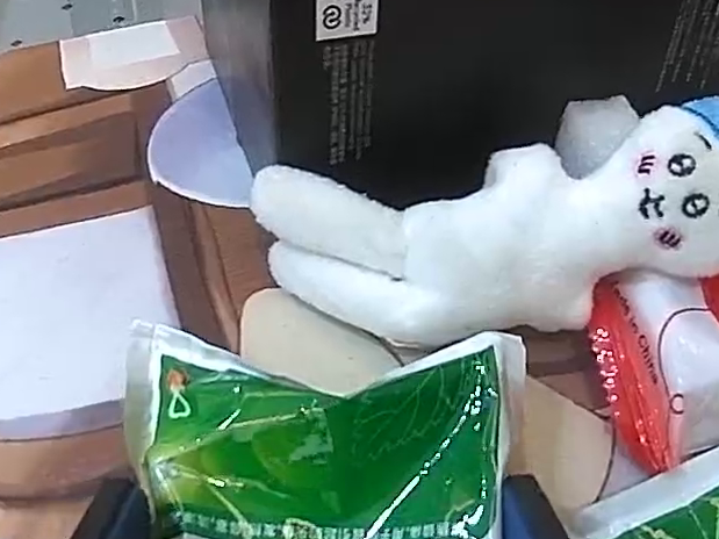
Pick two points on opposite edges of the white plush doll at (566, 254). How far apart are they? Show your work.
True size: about 4.0 cm
Edges: (544, 144), (582, 328)
Size in the image = sqrt((582 - 544)^2 + (328 - 144)^2) = 188 px
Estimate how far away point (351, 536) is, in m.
0.116
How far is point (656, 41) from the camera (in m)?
0.156
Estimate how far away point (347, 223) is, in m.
0.148
